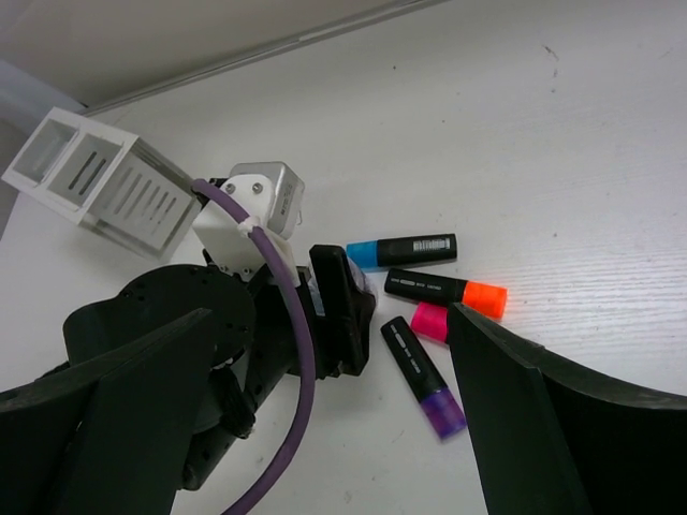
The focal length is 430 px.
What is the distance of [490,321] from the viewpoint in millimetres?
123

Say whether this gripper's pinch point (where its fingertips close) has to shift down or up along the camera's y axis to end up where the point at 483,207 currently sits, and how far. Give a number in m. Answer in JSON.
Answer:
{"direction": "up", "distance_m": 0.069}

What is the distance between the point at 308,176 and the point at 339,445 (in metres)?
0.288

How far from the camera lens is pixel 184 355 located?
0.120 meters

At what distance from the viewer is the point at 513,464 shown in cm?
9.3

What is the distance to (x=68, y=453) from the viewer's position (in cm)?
7.1

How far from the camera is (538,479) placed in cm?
8.1

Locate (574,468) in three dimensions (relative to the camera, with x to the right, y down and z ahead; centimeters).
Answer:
(3.7, 3.3, 6.8)

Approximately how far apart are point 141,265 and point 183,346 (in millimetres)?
473

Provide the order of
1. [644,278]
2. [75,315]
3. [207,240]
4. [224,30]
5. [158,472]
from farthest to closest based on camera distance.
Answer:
[224,30] > [644,278] > [207,240] > [75,315] > [158,472]

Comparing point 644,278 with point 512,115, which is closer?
point 644,278

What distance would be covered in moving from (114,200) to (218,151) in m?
0.172

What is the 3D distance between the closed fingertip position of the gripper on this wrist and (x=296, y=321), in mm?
72

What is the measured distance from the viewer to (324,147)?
1.626 ft

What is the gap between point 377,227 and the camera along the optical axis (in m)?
0.431

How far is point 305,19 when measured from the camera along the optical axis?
59.6 centimetres

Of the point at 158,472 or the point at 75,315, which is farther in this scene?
the point at 75,315

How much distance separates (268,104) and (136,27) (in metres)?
0.255

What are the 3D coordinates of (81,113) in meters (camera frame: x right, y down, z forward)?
(-0.467, -0.261, 0.740)

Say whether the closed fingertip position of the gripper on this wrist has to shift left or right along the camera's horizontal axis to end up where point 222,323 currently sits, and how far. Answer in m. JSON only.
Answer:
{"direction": "left", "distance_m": 0.045}

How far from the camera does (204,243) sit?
25.4cm

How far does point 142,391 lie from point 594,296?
34.1cm

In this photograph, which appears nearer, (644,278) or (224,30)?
(644,278)

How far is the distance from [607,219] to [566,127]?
0.331 feet

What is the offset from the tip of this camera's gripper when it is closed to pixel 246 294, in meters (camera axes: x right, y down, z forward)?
(-0.039, -0.004, 0.039)

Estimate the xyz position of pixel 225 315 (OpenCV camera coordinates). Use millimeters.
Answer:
(-50, 23, 176)

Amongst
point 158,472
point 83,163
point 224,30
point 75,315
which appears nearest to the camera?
point 158,472
